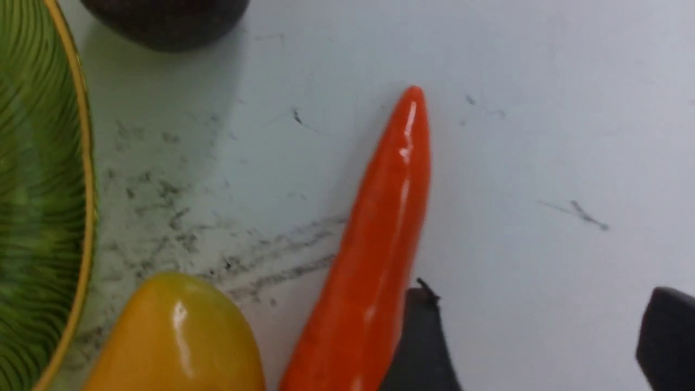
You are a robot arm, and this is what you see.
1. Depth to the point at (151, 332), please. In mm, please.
Roughly 160 mm.
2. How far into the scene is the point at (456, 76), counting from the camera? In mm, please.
Roughly 203 mm.
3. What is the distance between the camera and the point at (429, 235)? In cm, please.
Roughly 20.0 cm.
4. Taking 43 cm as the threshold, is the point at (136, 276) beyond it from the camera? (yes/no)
No.
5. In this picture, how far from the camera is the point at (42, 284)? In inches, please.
Roughly 7.9 in.
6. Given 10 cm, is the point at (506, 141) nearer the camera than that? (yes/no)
No.
